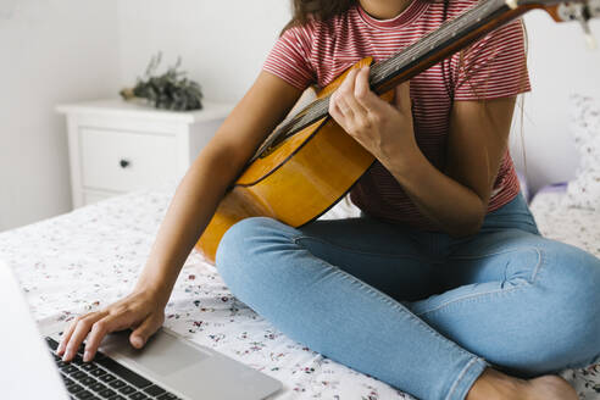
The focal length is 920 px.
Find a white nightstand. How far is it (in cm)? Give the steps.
Position in the image: (133, 145)
Edges: (70, 159), (231, 110)
Apparent span = √((231 - 70)² + (159 - 110)²) = 168 px
Physical span ≈ 48.6 cm
Depth = focal length × physical span / apparent span = 920 × 48.6 / 168 = 266.1 cm
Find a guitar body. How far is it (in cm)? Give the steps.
Position in the image: (293, 178)
Edges: (198, 249), (390, 98)
Apparent span = √((390 - 198)² + (249 - 98)²) = 244 px
Physical span ≈ 36.8 cm
Depth = focal length × physical span / apparent span = 920 × 36.8 / 244 = 138.8 cm
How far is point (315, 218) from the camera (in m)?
1.390
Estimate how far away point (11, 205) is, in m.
2.661
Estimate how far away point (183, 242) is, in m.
1.377
